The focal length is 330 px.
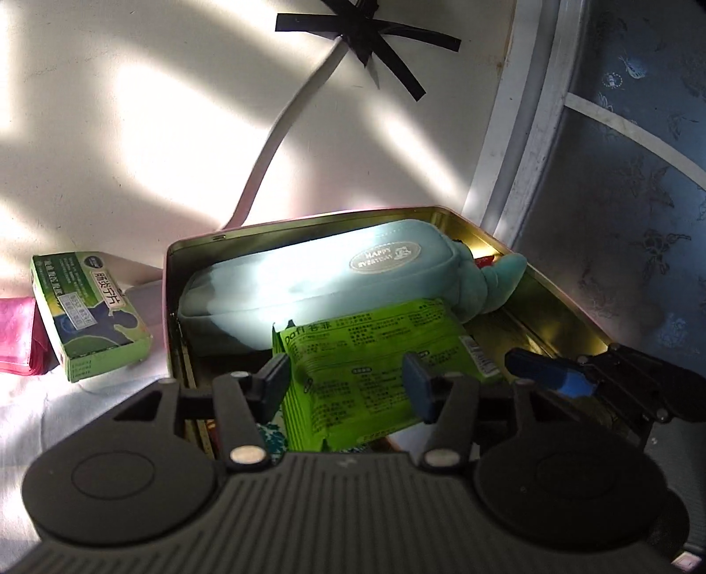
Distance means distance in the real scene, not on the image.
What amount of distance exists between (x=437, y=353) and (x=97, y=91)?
1.035 ft

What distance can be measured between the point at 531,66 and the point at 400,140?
23.2 cm

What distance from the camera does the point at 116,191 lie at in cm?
23.7

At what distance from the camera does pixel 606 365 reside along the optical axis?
0.134 m

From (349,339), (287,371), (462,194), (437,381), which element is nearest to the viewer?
(437,381)

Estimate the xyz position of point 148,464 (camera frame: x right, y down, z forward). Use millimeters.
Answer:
(-40, 37, 51)

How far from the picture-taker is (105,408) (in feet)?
0.600

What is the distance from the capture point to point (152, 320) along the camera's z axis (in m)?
0.264

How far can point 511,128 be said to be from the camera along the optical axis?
391mm

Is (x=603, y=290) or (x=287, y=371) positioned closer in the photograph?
(x=287, y=371)

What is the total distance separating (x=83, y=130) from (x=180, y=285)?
0.166m

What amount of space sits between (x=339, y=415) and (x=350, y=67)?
1.012 feet

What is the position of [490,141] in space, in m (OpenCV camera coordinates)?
(0.220, -0.215, 0.430)

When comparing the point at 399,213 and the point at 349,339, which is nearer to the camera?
the point at 349,339

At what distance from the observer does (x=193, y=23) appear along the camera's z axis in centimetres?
18.2

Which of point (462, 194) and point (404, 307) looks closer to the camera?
point (404, 307)

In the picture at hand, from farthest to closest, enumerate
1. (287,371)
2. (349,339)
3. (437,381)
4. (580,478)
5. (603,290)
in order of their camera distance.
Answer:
(603,290) > (349,339) > (287,371) > (437,381) > (580,478)

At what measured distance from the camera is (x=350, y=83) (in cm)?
29.0

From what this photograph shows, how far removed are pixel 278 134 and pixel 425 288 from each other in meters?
0.202

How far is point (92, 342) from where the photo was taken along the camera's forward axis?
18.1cm

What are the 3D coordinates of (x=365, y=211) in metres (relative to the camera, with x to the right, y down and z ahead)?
(0.021, -0.072, 0.325)

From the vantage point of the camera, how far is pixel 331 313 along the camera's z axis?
208mm

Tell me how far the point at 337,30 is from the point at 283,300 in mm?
252
